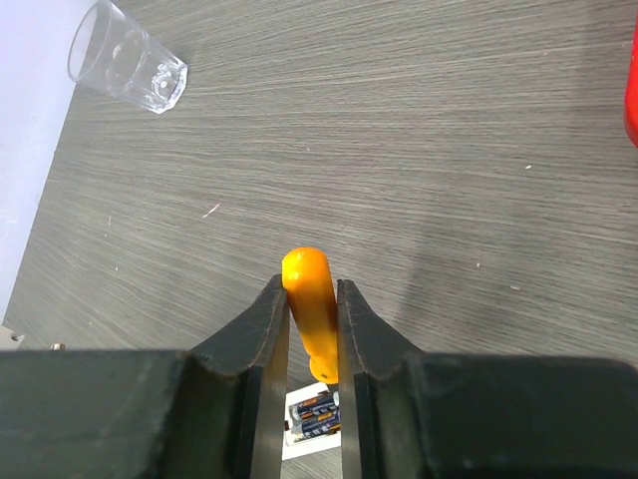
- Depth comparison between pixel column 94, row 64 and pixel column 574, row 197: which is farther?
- Looks like pixel column 94, row 64.
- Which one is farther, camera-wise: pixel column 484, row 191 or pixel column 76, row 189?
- Pixel column 76, row 189 is further.
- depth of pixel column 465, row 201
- Roughly 22.1 centimeters.
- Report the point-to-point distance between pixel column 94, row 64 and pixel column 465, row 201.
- Estimated: 34.8 centimeters.
